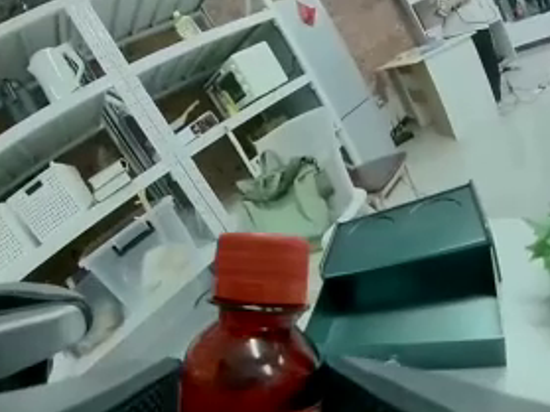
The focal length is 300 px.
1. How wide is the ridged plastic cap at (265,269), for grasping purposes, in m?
0.032
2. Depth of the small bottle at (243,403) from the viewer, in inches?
3.5
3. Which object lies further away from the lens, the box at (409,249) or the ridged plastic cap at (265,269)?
box
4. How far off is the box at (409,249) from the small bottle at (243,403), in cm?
35.8
